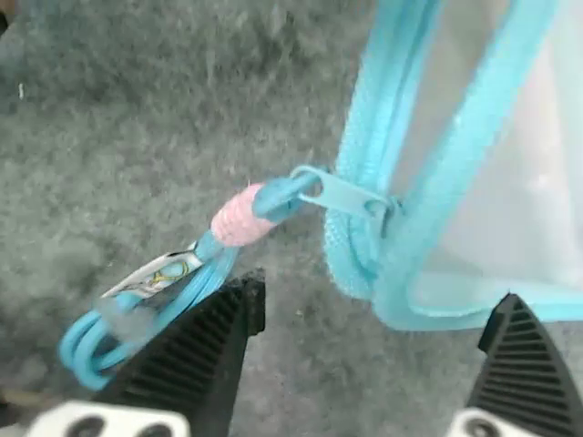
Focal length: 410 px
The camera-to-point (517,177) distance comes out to 20 cm.
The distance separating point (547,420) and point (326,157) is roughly 13 cm.
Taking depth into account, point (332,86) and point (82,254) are 13 cm apart.
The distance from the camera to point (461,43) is 18 cm.
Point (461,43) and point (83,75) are 16 cm apart.
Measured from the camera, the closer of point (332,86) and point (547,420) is point (547,420).
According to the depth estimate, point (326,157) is 18 cm from the camera.
